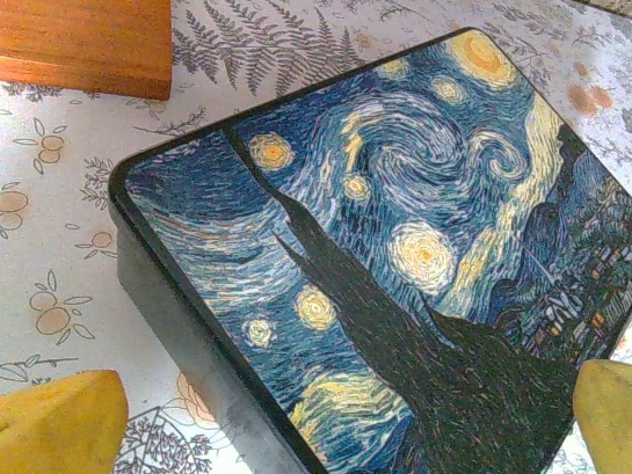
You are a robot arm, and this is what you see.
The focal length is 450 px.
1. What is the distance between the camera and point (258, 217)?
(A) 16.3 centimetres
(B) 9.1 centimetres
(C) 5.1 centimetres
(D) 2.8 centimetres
A
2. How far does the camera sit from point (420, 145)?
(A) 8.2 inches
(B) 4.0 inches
A
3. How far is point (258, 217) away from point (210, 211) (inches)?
0.7 inches
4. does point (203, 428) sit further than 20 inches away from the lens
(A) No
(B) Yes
A
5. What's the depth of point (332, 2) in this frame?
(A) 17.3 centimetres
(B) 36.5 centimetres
B
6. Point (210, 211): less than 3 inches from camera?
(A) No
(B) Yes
A
